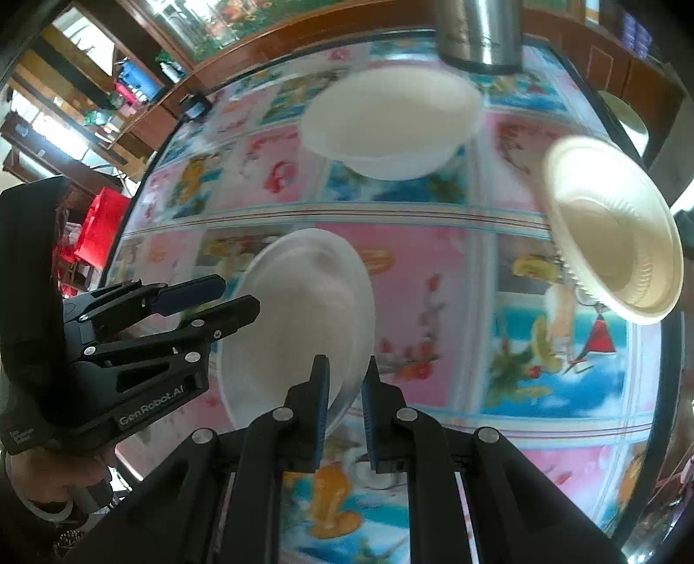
distance from camera to the point at (287, 431) ... 73 millimeters
the point at (166, 269) distance from lens ... 282 millimeters
the point at (175, 399) range from camera ... 85 millimeters
lens-to-point at (386, 386) distance ... 95 millimeters
